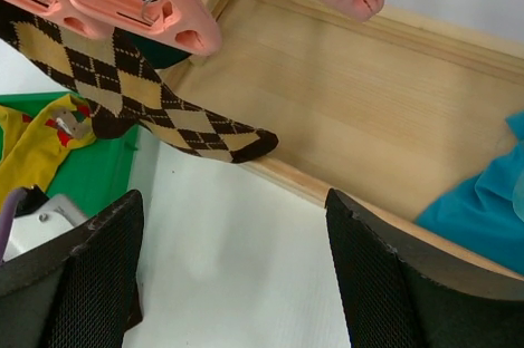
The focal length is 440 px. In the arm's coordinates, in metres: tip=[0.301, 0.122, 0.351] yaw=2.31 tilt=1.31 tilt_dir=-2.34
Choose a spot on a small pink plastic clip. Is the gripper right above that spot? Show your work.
Small pink plastic clip: at (174, 18)
Going straight down, the gripper lands at: (318, 294)
Gap right in the picture ≈ -0.015 m
Gap up in the picture ≈ 0.061 m
Picture right, in the arm's axes = (cos(yaw), sin(yaw)) = (cos(2.31), sin(2.31)) = (-0.674, 0.739)
Picture up, in the arm's axes = (-sin(yaw), cos(yaw)) = (-0.739, -0.674)
Move = gap right × picture right + gap up × picture up = -0.015 × (-0.674, 0.739) + 0.061 × (-0.739, -0.674) = (-0.035, -0.052) m
Goal = tip + move = (0.301, 0.122) + (-0.035, -0.052) = (0.266, 0.070) m
Distance to move = √((-0.035)² + (-0.052)²) = 0.063 m
Lined up (within 0.02 m)? 0.063 ≥ 0.02, so no
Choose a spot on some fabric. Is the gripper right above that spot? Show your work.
Fabric: at (124, 93)
Going straight down, the gripper lands at: (318, 294)
Gap right in the picture ≈ -0.116 m
Gap up in the picture ≈ 0.129 m
Picture right, in the arm's axes = (cos(yaw), sin(yaw)) = (cos(2.31), sin(2.31)) = (-0.674, 0.739)
Picture up, in the arm's axes = (-sin(yaw), cos(yaw)) = (-0.739, -0.674)
Move = gap right × picture right + gap up × picture up = -0.116 × (-0.674, 0.739) + 0.129 × (-0.739, -0.674) = (-0.017, -0.173) m
Goal = tip + move = (0.301, 0.122) + (-0.017, -0.173) = (0.284, -0.051) m
Distance to move = √((-0.017)² + (-0.173)²) = 0.174 m
Lined up (within 0.02 m)? 0.174 ≥ 0.02, so no
